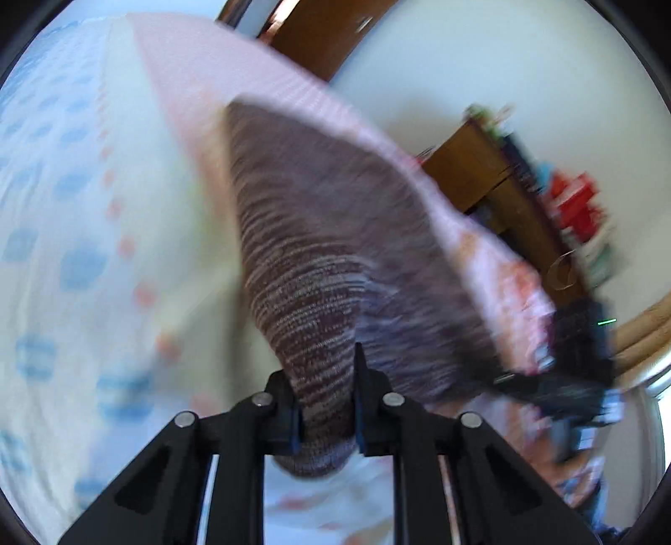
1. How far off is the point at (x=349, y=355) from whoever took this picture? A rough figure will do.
Roughly 10 centimeters.
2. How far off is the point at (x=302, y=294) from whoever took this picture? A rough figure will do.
Roughly 10 centimeters.
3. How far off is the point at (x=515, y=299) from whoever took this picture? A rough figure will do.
Roughly 32 centimeters.
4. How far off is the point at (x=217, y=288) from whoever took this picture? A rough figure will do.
Roughly 14 centimeters.
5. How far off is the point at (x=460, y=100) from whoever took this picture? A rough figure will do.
Roughly 121 centimeters.
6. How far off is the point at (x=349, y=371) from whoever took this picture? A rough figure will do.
Roughly 9 centimeters.
